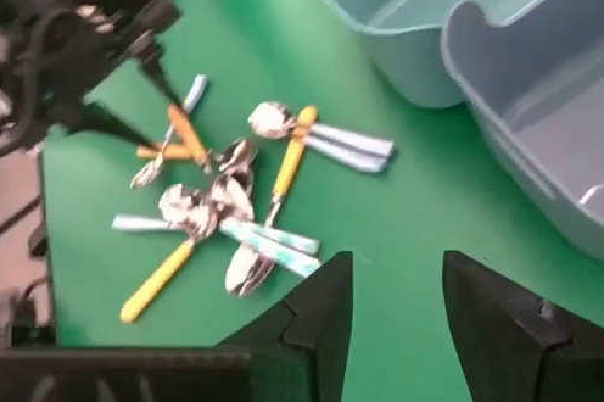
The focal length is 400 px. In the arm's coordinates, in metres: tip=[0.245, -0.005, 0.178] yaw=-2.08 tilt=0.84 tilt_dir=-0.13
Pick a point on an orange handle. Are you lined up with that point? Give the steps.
Orange handle: at (179, 118)
Where the gripper would land if it went straight down: (479, 326)
Offset right in the picture ≈ -0.269 m
Offset up in the picture ≈ 0.208 m
Picture right, in the arm's axes = (cos(yaw), sin(yaw)) = (cos(-2.08), sin(-2.08)) = (-0.487, -0.873)
Picture up, in the arm's axes = (-sin(yaw), cos(yaw)) = (0.873, -0.487)
Move = offset right × picture right + offset up × picture up = -0.269 × (-0.487, -0.873) + 0.208 × (0.873, -0.487) = (0.313, 0.134) m
Target = tip + move = (0.245, -0.005) + (0.313, 0.134) = (0.558, 0.129) m
Distance to move = √(0.313² + 0.134²) = 0.340 m
Lined up (within 0.02 m)? 0.340 ≥ 0.02, so no
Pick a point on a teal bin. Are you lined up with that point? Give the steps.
Teal bin: at (393, 9)
Where the gripper would land if it went straight down: (479, 326)
Offset right in the picture ≈ -0.050 m
Offset up in the picture ≈ 0.310 m
Picture right, in the arm's axes = (cos(yaw), sin(yaw)) = (cos(-2.08), sin(-2.08)) = (-0.487, -0.873)
Picture up, in the arm's axes = (-sin(yaw), cos(yaw)) = (0.873, -0.487)
Move = offset right × picture right + offset up × picture up = -0.050 × (-0.487, -0.873) + 0.310 × (0.873, -0.487) = (0.295, -0.107) m
Target = tip + move = (0.245, -0.005) + (0.295, -0.107) = (0.540, -0.112) m
Distance to move = √(0.295² + (-0.107)²) = 0.314 m
Lined up (within 0.02 m)? 0.314 ≥ 0.02, so no
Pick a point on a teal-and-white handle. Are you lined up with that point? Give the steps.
Teal-and-white handle: at (376, 146)
Where the gripper would land if it went straight down: (479, 326)
Offset right in the picture ≈ -0.068 m
Offset up in the picture ≈ 0.151 m
Picture right, in the arm's axes = (cos(yaw), sin(yaw)) = (cos(-2.08), sin(-2.08)) = (-0.487, -0.873)
Picture up, in the arm's axes = (-sin(yaw), cos(yaw)) = (0.873, -0.487)
Move = offset right × picture right + offset up × picture up = -0.068 × (-0.487, -0.873) + 0.151 × (0.873, -0.487) = (0.165, -0.014) m
Target = tip + move = (0.245, -0.005) + (0.165, -0.014) = (0.410, -0.019) m
Distance to move = √(0.165² + (-0.014)²) = 0.166 m
Lined up (within 0.02 m)? 0.166 ≥ 0.02, so no
